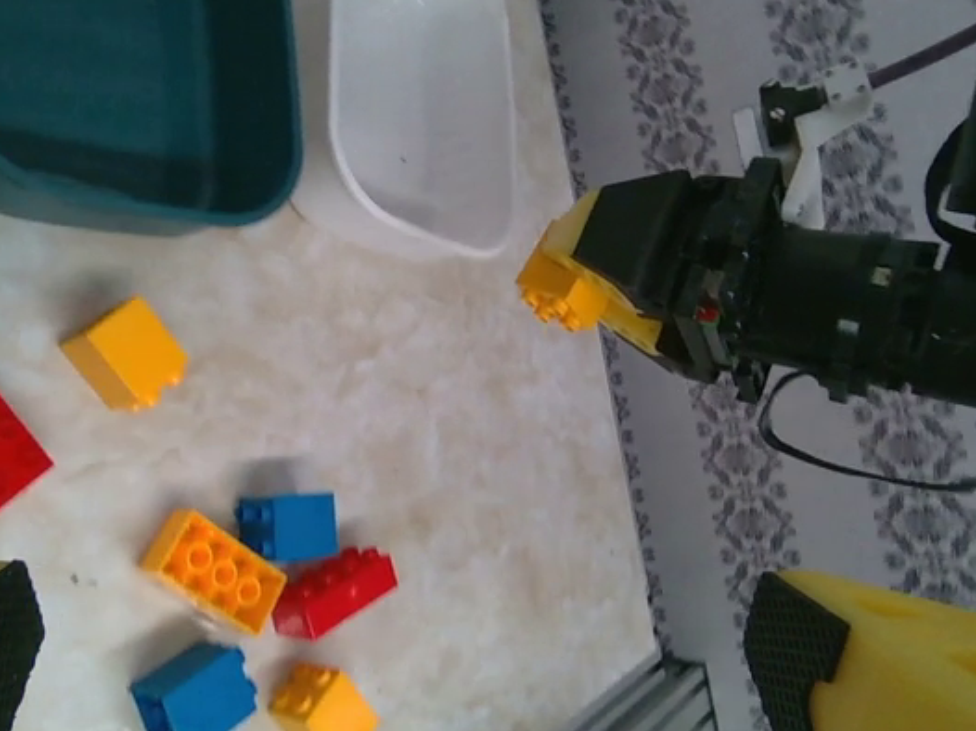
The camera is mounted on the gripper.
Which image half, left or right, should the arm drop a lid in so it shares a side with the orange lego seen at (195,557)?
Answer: left
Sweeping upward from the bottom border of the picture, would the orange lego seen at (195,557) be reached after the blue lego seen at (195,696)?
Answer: yes
